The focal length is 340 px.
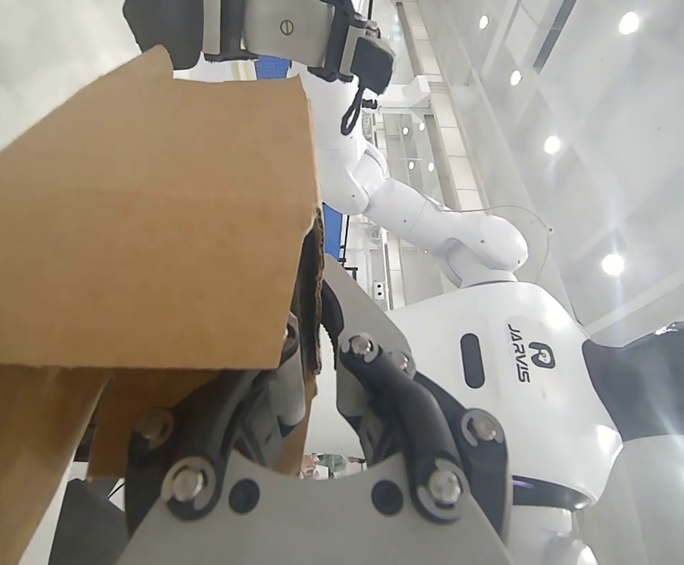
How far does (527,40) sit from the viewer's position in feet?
15.331

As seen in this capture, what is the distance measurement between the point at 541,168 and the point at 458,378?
5.519 meters

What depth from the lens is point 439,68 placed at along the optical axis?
254.64 inches

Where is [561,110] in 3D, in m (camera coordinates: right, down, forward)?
(2.973, -2.320, 4.427)

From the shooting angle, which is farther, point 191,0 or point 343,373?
point 191,0

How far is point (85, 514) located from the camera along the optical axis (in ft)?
1.731

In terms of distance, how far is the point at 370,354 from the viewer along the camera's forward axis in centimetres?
9.0

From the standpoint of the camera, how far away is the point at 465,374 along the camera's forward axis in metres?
0.434

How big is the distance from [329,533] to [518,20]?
6.685 m

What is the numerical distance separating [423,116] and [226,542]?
748.4 centimetres

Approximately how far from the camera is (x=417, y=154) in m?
6.516

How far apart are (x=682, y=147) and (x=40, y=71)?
4896 millimetres

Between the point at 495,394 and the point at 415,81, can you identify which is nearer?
the point at 495,394

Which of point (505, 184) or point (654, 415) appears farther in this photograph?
point (505, 184)

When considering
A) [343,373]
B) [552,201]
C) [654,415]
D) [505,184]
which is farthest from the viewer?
[505,184]

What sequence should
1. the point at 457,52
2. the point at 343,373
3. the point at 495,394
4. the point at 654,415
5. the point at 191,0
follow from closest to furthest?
1. the point at 343,373
2. the point at 191,0
3. the point at 495,394
4. the point at 654,415
5. the point at 457,52

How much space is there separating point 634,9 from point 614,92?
867 mm

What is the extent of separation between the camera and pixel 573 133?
4.328 meters

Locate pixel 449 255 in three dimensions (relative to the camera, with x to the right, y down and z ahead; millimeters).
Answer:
(198, -50, 629)

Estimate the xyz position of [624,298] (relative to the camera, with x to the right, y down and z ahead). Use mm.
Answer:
(3301, 185, 3985)

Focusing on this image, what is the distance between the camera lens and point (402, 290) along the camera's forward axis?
6.001 m

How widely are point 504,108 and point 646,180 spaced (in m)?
2.601

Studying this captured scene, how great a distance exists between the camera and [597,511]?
13.165 ft
